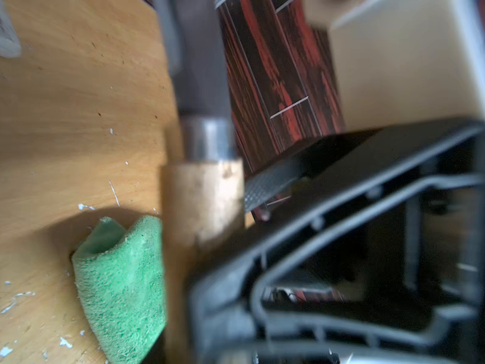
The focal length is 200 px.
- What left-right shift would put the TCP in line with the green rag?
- Left 3.9 inches
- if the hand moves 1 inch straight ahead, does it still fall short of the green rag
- Yes
